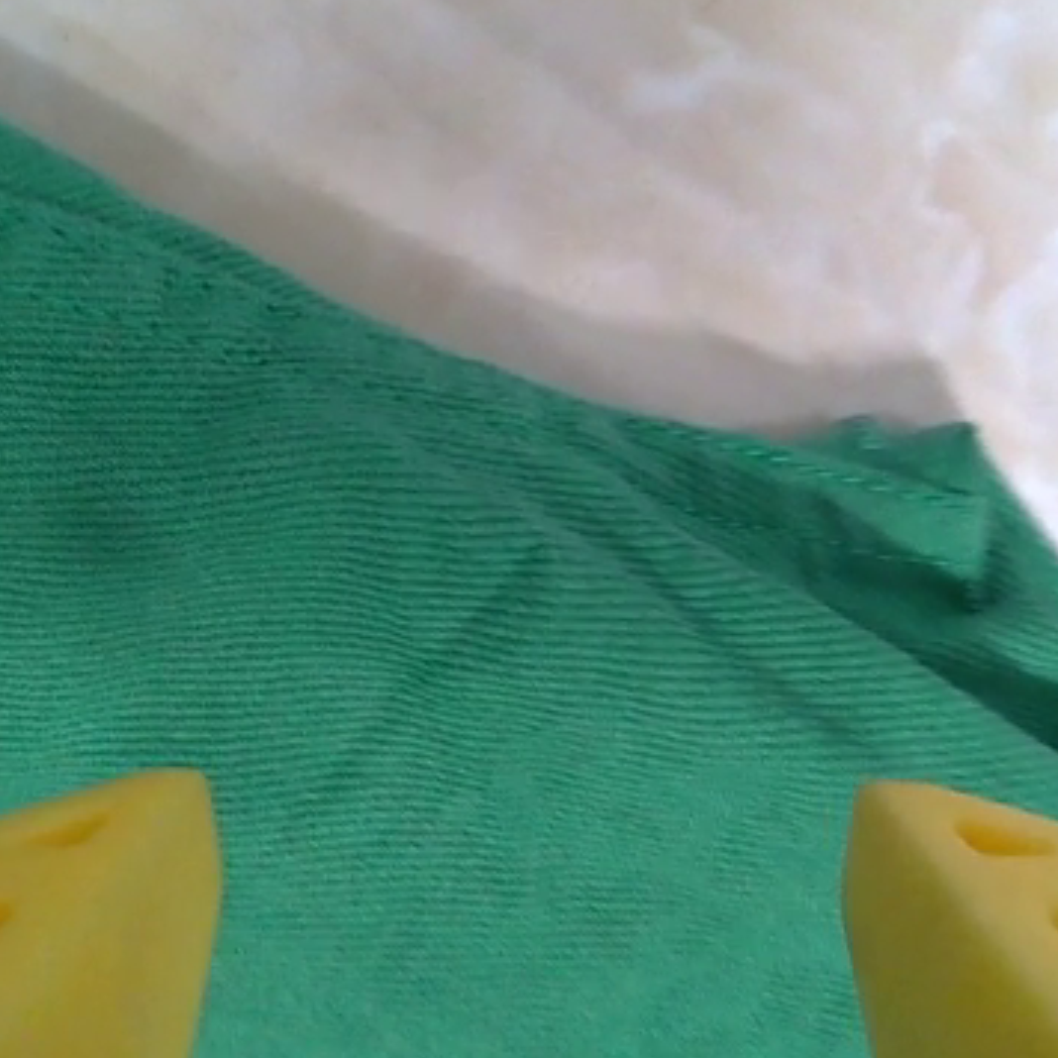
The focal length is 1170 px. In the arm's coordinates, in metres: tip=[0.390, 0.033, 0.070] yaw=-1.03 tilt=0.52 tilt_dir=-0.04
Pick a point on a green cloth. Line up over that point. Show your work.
Green cloth: pixel (337, 578)
Where the gripper would land: (415, 688)
Offset right in the image: about -0.009 m
Offset up in the image: about 0.014 m
Image right, in the arm's axes = (cos(yaw), sin(yaw)) = (cos(-1.03), sin(-1.03)) = (0.515, -0.857)
Image up, in the arm's axes = (-sin(yaw), cos(yaw)) = (0.857, 0.515)
Move = offset right * image right + offset up * image up = -0.009 * (0.515, -0.857) + 0.014 * (0.857, 0.515) = (0.007, 0.015) m
Target = tip + move = (0.390, 0.033) + (0.007, 0.015) = (0.397, 0.048) m
Distance to move = sqrt(0.007^2 + 0.015^2) = 0.017 m
Lined up already (within 0.02 m)? 0.017 < 0.02, so yes
